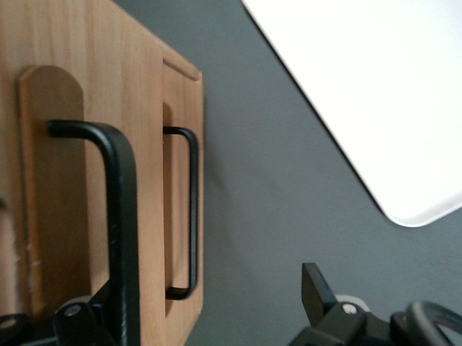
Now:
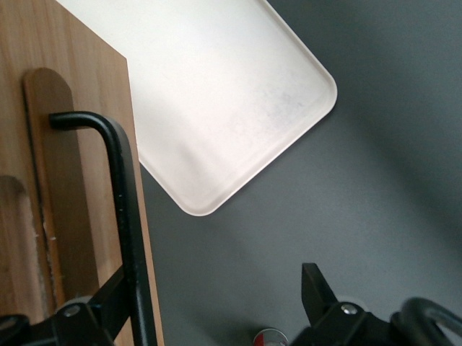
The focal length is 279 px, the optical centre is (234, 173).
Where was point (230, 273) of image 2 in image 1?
[423, 294]
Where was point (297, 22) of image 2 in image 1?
out of view
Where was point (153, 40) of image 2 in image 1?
[387, 18]
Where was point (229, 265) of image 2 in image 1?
[424, 285]
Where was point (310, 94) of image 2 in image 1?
out of view
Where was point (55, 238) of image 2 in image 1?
moved
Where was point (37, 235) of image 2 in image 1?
moved
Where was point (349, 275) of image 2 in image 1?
out of view
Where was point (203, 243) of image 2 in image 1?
[398, 256]
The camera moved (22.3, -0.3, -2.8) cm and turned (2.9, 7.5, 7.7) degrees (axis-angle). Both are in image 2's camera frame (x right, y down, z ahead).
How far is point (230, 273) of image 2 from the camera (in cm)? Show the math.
Match in image 1: (423, 294)
Lens distortion: small
Without the rotation = (423, 294) rotated by (-2.9, -7.5, -7.7) degrees = (391, 278)
Disparity in x = 391 − 230 = 161 px
Pixels from centre = 391 − 234 = 157 px
Depth = (focal length × move right − pixels from centre × move ahead) ÷ disparity = (279 × 22.3 − 157 × (-2.8)) ÷ 161 = (6221.7 − (-439.6)) ÷ 161 = 6661.3 ÷ 161 = 41.4 cm
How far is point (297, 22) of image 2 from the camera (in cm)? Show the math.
Match in image 1: out of view, so can't triangulate
Depth ≈ 36.9 cm
